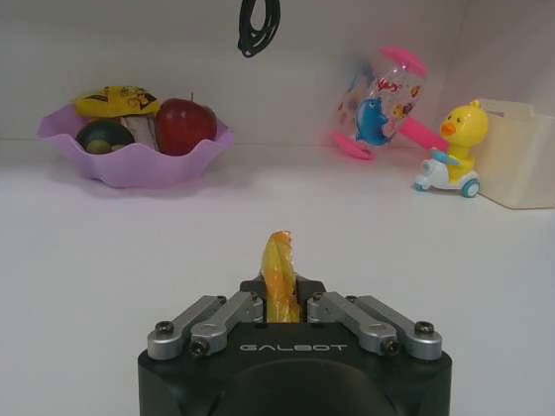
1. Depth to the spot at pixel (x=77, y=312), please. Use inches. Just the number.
9.5
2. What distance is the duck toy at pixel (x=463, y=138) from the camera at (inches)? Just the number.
19.7
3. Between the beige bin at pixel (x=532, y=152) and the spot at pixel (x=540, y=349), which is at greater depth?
beige bin at pixel (x=532, y=152)
